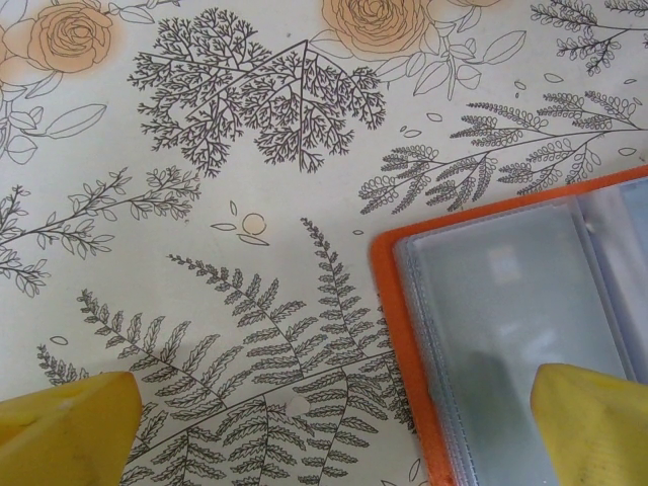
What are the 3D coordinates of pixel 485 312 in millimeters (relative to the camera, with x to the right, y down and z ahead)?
(50, 22, 126)

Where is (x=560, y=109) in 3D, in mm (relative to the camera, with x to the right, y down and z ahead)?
(84, -48, 140)

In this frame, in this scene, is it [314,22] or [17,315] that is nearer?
[17,315]

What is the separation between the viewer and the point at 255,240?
126mm

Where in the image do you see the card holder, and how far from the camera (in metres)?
(506, 324), 0.124 metres

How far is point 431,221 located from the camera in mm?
129

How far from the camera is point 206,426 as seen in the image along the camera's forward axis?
0.385 ft

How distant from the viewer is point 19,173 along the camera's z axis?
0.125 meters

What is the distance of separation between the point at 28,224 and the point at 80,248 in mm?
18

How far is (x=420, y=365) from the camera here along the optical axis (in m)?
0.121

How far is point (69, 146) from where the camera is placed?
12.7 cm

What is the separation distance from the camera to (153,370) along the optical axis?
0.119m

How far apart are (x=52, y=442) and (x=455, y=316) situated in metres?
0.105

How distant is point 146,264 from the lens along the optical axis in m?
0.123

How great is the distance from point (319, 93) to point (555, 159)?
0.281 feet

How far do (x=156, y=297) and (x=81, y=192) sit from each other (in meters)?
0.042
